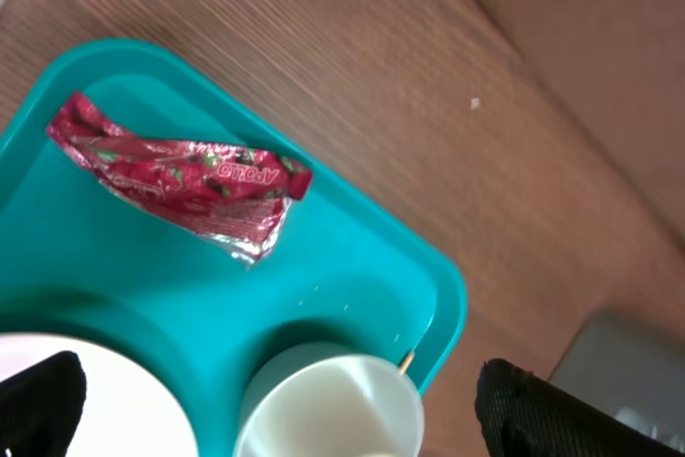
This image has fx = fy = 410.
how far sideways is the teal tray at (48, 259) from the tool tip Left: 12.6 cm
Tell the distance of the fingers tips to the smaller white round plate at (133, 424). 18.4 cm
What is the projected distance from the fingertips to the teal tray along the approach direction? 12.1 cm
